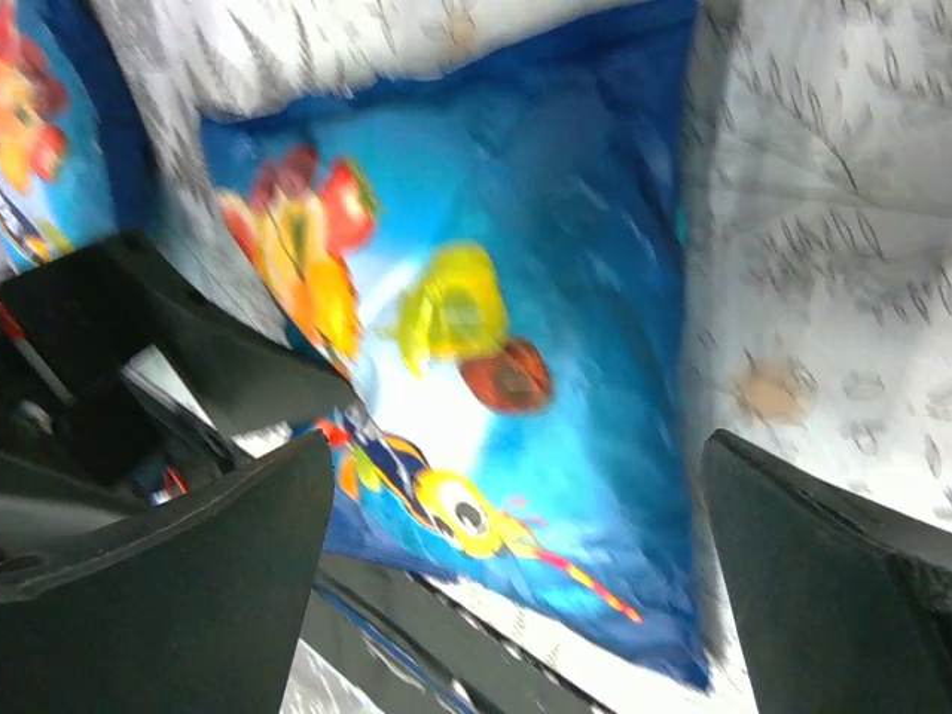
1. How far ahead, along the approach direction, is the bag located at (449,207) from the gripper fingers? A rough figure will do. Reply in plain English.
The bag located at (449,207) lies ahead of the gripper tips, along the gripper axis, by 5 centimetres.
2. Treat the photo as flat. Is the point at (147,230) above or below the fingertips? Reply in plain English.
In the photo, the point at (147,230) is above the fingertips.
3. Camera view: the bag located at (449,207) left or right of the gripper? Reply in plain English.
Relative to the end effector, the bag located at (449,207) falls on the left.
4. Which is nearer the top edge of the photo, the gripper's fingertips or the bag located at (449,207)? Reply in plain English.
The bag located at (449,207) is nearer the top of the photo than the gripper's fingertips.
